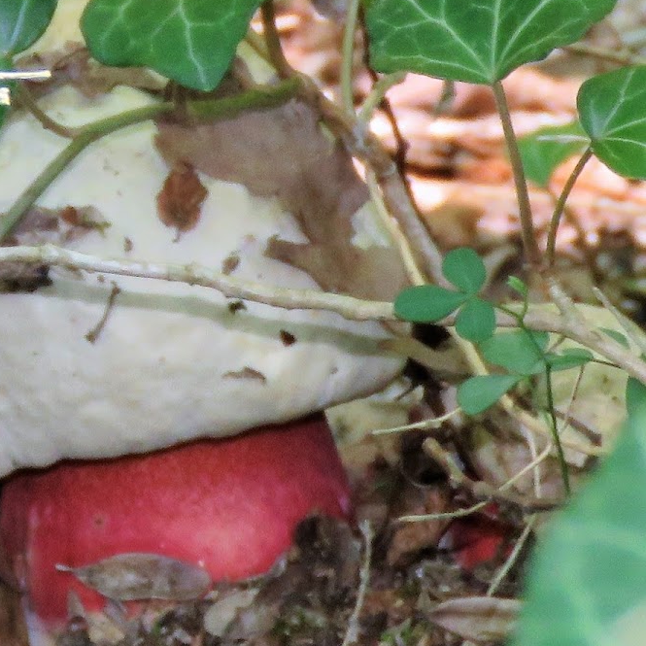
Q1. Not the pixel distance, the real one: how far is the white mushroom cap at (x=96, y=329) from the red mushroom stem at (x=170, y=510)?
A1. about 4.9 centimeters

Q2. Not the pixel distance, the real one: how far is the mushroom at (x=138, y=357) from the spot at pixel (x=290, y=256)?
A2. about 3.7 centimeters

Q3. Not the pixel distance, the real one: how far is the spot at pixel (x=613, y=635) from the spot at pixel (x=225, y=569)?
A3. about 20.3 centimeters

Q4. Camera-to-spot at pixel (x=225, y=569) range?
A4. about 40.2 centimeters

Q5. Estimate how far from the lens the red mushroom stem at (x=170, y=510) is.
A5. about 40.5 centimeters

